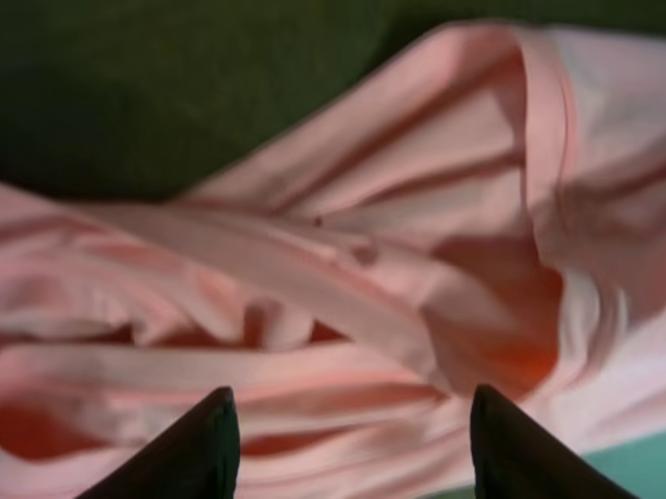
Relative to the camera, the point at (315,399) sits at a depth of 19 cm.
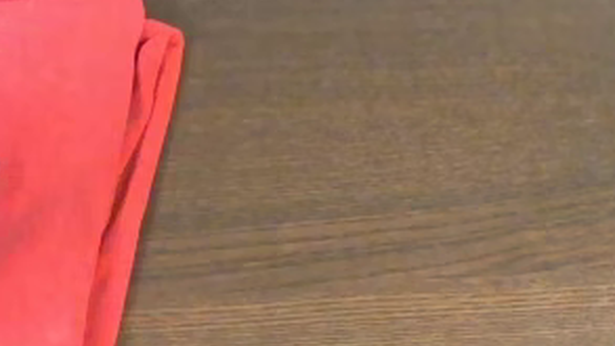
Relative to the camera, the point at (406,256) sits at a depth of 32 cm.
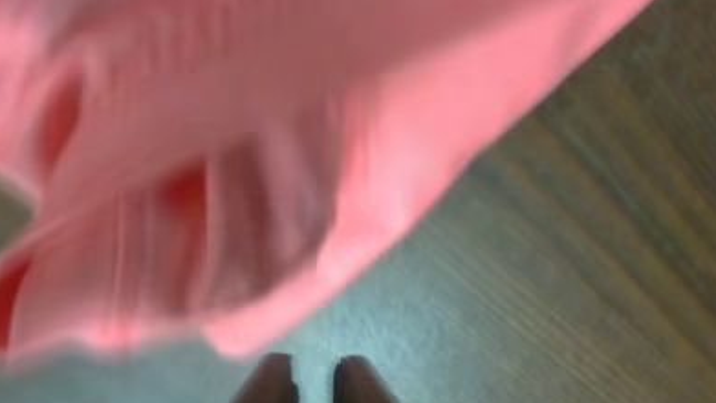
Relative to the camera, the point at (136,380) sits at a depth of 17 cm.
